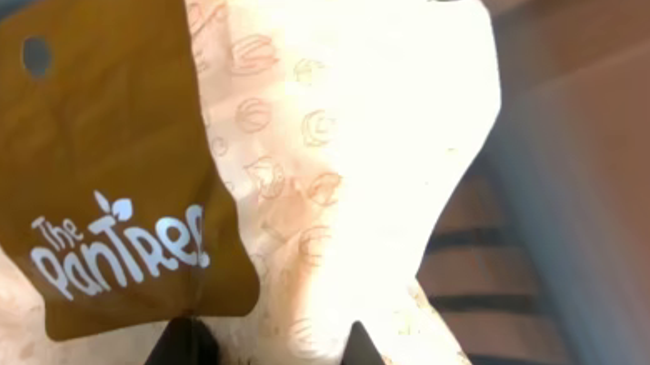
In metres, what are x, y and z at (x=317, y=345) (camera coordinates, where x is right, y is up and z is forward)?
(-0.001, -0.022, 0.073)

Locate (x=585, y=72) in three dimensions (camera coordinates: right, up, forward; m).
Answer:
(0.289, 0.124, 0.634)

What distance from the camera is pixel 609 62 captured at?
0.612 metres

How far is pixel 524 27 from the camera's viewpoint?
69.3 centimetres

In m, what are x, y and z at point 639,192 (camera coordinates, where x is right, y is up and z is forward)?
(0.321, -0.009, 0.598)

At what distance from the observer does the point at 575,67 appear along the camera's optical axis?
0.643 metres

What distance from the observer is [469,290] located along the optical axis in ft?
0.966

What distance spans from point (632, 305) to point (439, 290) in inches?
15.90

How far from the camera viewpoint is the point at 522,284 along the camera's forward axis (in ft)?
0.877

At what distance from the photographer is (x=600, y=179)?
0.630 metres

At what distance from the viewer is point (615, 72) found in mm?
606

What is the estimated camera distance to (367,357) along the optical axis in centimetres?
8.0

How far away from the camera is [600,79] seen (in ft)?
2.035
